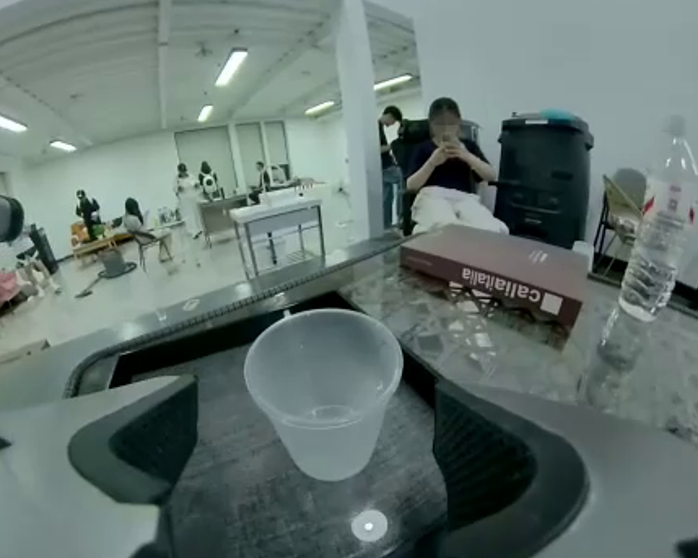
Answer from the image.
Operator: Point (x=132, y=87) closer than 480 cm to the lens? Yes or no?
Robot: yes
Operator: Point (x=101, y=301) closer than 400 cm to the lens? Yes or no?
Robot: yes
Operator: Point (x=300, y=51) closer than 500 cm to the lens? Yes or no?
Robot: yes
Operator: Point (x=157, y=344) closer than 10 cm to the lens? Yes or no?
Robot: no
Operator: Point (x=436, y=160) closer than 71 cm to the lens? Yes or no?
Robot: no
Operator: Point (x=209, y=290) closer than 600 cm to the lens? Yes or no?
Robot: yes
